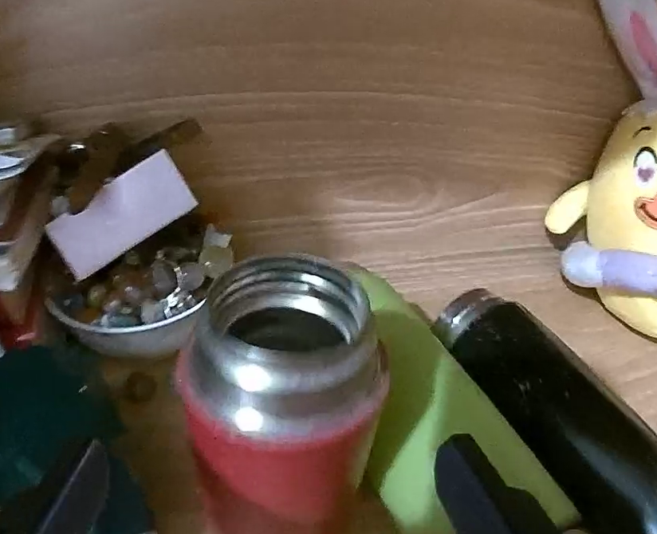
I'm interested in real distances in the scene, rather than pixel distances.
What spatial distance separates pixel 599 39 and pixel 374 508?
0.38 meters

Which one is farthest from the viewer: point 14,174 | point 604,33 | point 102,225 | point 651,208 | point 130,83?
point 604,33

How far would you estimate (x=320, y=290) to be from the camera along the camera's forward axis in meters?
0.14

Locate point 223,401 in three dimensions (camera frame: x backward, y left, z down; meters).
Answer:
(-0.119, 0.026, 0.034)

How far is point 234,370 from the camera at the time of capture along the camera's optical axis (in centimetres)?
11.8

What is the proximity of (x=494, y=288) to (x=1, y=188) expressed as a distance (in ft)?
1.11

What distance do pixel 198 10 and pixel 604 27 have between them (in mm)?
307

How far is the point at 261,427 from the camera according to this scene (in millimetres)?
117

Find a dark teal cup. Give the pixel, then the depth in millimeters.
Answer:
(49, 434), 154 millimeters

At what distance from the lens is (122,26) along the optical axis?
9.53 inches

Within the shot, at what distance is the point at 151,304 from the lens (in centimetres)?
23.2

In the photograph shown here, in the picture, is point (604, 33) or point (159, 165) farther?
point (604, 33)

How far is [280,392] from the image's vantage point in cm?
11.7

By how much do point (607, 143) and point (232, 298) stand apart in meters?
0.36

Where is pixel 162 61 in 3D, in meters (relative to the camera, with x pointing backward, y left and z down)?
(-0.262, 0.095, -0.124)

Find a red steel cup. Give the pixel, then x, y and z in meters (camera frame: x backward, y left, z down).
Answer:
[280,410], at (-0.118, 0.012, 0.036)

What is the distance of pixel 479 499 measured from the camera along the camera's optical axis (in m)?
0.09

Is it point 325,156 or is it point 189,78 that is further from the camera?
point 325,156

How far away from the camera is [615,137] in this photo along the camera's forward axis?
0.34 m
